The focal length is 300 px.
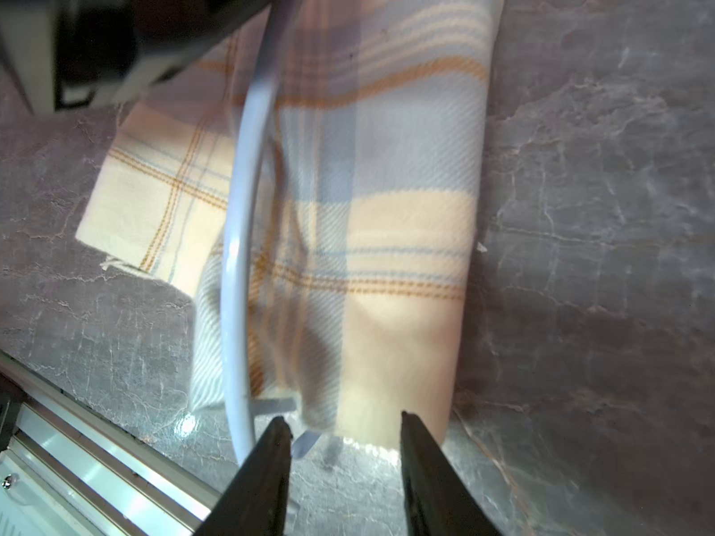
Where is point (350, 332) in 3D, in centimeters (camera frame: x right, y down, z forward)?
(-0.4, 2.9, 14.6)

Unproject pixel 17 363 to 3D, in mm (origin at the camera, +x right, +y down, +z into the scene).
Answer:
(-355, 93, 294)

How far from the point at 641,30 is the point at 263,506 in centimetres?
26.5

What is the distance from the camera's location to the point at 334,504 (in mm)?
178

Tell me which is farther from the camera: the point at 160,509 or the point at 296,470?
the point at 160,509

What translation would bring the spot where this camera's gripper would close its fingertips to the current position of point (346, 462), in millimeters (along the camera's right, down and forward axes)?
(-2, 58, 84)

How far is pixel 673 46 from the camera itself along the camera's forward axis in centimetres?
16.5

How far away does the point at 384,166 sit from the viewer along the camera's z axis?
15.5 cm

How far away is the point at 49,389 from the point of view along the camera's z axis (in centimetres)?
27.2

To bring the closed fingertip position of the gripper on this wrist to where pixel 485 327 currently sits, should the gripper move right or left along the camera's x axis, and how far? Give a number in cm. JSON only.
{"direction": "right", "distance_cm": 7.5}

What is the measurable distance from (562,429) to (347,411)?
10.5cm

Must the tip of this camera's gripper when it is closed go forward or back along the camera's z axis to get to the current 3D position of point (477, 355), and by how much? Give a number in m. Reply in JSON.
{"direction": "forward", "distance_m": 0.073}

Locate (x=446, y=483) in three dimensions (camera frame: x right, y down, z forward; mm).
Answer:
(19, 44, 68)

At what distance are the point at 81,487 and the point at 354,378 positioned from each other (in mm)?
276

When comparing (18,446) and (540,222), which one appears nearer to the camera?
(540,222)

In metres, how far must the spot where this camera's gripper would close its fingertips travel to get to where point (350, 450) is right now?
0.099

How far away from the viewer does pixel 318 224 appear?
0.161 metres

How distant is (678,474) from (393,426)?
12.4 centimetres

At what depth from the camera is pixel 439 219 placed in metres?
0.143

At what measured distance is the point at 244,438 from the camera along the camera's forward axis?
10.7cm

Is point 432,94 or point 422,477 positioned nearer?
point 422,477

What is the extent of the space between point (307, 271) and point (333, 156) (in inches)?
2.39

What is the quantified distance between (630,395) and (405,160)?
0.483ft

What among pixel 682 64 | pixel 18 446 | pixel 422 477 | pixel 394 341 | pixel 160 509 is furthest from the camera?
pixel 18 446

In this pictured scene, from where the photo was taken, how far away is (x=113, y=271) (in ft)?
0.879

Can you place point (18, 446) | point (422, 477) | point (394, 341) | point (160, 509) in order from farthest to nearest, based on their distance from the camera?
point (18, 446) → point (160, 509) → point (394, 341) → point (422, 477)

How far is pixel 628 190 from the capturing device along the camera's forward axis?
0.161 m
